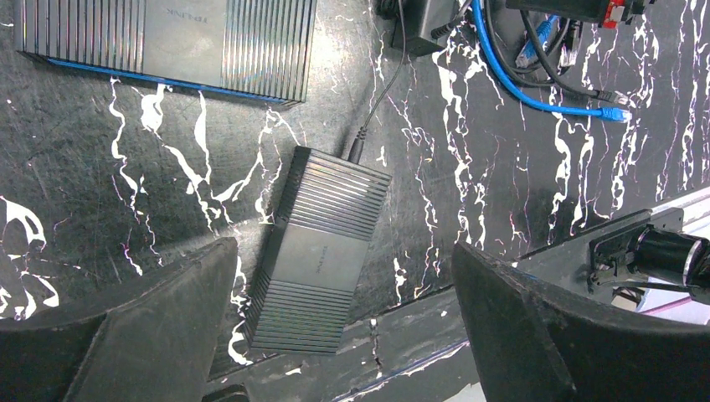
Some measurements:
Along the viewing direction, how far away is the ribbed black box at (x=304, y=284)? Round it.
10 in
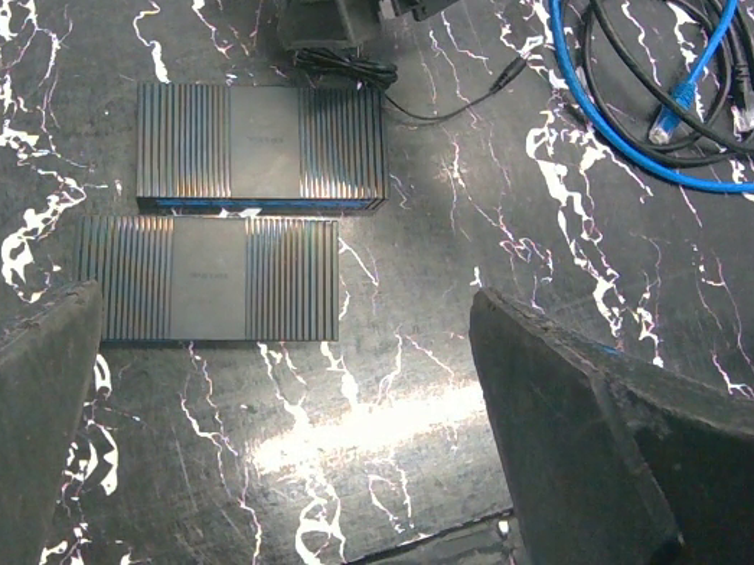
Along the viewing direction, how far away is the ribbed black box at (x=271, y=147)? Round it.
14 in
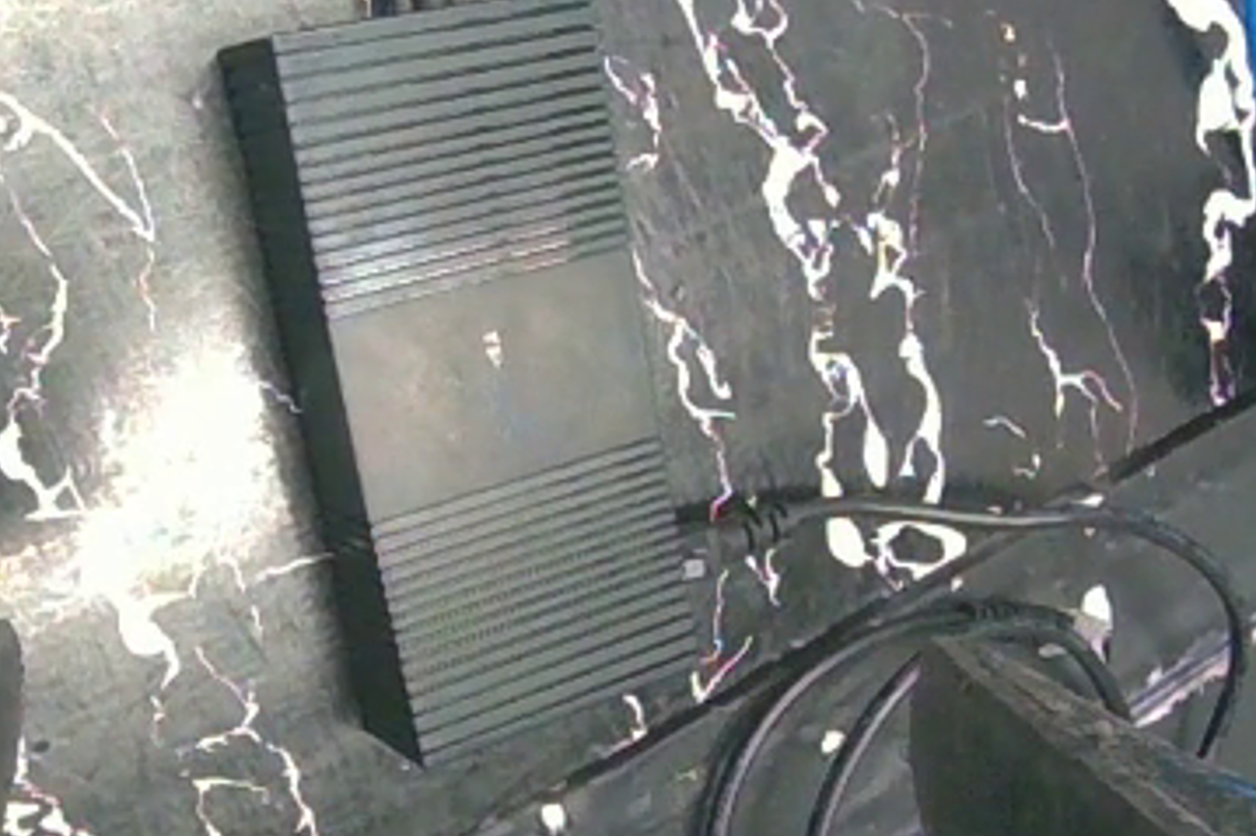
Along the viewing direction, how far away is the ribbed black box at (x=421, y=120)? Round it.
11 in
